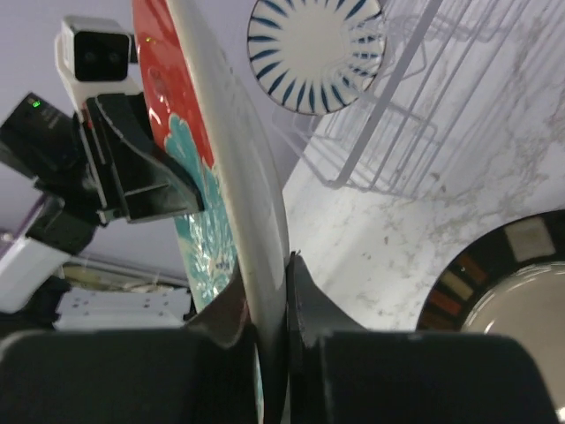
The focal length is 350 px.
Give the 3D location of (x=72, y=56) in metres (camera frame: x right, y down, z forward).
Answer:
(-0.158, -0.118, 0.259)

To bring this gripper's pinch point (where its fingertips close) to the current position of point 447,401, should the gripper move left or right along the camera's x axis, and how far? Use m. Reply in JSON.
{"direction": "right", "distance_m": 0.017}

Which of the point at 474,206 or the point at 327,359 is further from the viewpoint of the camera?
the point at 474,206

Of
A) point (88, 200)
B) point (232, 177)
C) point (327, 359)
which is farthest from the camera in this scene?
point (88, 200)

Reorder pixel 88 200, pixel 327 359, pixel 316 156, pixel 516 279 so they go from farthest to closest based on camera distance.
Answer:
pixel 316 156
pixel 88 200
pixel 516 279
pixel 327 359

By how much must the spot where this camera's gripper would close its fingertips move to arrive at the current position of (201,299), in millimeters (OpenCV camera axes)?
(-58, 45, 110)

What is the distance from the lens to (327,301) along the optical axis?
3.63 inches

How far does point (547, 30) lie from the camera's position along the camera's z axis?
0.293m

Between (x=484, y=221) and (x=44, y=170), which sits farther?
(x=44, y=170)

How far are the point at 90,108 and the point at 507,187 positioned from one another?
338mm

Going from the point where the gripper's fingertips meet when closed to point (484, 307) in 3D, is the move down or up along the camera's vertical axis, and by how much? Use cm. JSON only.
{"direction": "down", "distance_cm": 5.2}

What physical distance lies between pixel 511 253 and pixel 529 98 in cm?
14.1

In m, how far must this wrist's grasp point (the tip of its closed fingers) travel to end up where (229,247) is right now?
0.059

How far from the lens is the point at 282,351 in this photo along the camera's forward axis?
9.2 centimetres

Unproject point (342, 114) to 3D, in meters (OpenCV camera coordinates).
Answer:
(0.108, -0.170, 0.598)

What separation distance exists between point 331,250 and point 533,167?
284 millimetres

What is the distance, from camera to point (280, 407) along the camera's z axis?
0.091 meters

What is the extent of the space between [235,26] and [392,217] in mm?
447

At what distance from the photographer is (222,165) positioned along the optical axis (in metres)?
0.086

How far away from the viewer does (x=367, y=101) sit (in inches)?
21.02

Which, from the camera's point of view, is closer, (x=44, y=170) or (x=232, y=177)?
(x=232, y=177)

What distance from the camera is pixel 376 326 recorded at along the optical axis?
380 mm

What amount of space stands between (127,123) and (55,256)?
24.4 centimetres

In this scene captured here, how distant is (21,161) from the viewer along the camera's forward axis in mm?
307

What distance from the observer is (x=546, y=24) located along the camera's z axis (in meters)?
0.295

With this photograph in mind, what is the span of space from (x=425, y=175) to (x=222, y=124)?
1.109 ft

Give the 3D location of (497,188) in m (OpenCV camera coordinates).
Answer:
(0.186, -0.021, 0.293)
